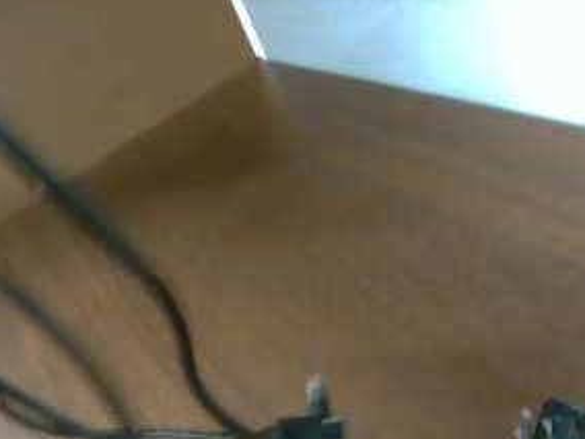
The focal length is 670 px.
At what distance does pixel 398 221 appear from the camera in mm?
615

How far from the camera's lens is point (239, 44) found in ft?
3.629

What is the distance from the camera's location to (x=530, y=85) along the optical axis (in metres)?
0.659

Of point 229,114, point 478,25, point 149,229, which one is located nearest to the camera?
point 478,25

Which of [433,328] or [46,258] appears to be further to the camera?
[46,258]

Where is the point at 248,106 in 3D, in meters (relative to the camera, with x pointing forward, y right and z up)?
(0.970, -0.066, 0.166)

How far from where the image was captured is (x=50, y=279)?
0.771m

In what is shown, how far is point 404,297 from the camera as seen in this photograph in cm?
53.5

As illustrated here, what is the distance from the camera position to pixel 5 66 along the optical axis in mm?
917

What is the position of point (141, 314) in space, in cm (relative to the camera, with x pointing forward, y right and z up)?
(64.7, -14.9, -9.2)

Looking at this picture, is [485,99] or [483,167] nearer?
[483,167]

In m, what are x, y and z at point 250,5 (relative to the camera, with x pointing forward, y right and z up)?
(1.037, -0.068, 0.338)

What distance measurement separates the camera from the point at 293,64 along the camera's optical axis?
3.403 feet

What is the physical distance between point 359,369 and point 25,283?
47.1cm

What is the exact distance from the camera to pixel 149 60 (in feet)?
3.384

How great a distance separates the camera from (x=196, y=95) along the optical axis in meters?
1.092

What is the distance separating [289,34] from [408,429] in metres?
0.691

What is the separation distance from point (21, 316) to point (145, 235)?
164 mm

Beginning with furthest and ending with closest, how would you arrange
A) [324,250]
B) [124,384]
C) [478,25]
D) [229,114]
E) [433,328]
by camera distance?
[229,114]
[478,25]
[324,250]
[124,384]
[433,328]

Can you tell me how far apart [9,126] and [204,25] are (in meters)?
0.350

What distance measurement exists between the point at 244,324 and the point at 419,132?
295mm

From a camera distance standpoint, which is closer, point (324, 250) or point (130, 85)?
point (324, 250)

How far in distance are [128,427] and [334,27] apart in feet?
1.893
